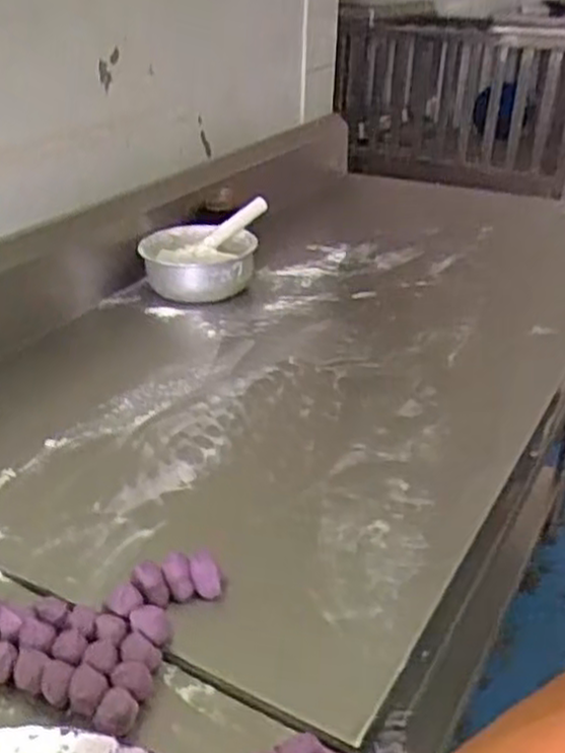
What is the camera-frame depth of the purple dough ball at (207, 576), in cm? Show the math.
Edges: (198, 553), (213, 600)
True size parallel to the image plane ~ 4.4 cm
Apparent size = sqrt((213 - 198)**2 + (600 - 553)**2) = 49 px
Focal length ~ 810 px
Depth = focal length * true size / apparent size = 810 * 4.4 / 49 = 72.7 cm
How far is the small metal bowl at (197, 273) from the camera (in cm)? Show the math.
Edges: (137, 248), (257, 248)
True size parallel to the image plane ~ 20.3 cm
Apparent size = 257 - 137 = 120 px
Depth = focal length * true size / apparent size = 810 * 20.3 / 120 = 137.0 cm
